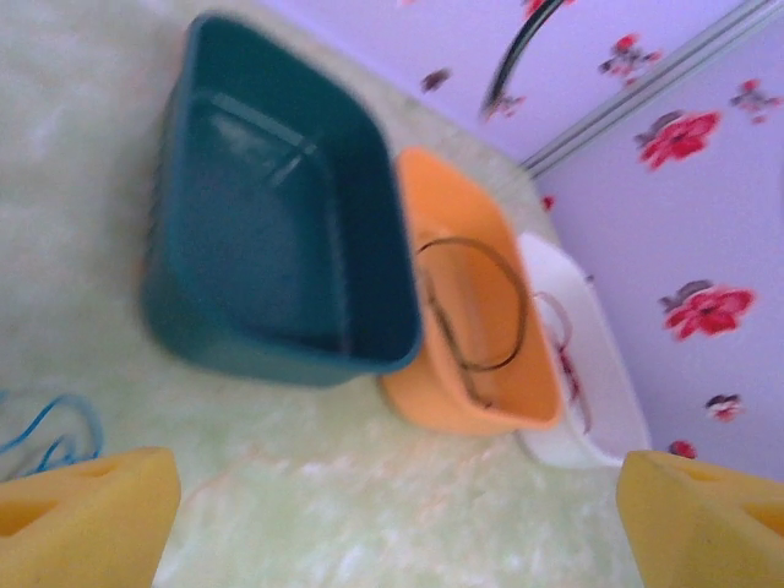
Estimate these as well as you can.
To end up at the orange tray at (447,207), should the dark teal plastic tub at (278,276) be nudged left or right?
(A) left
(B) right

B

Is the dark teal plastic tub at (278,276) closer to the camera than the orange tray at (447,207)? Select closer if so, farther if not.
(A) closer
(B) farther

A

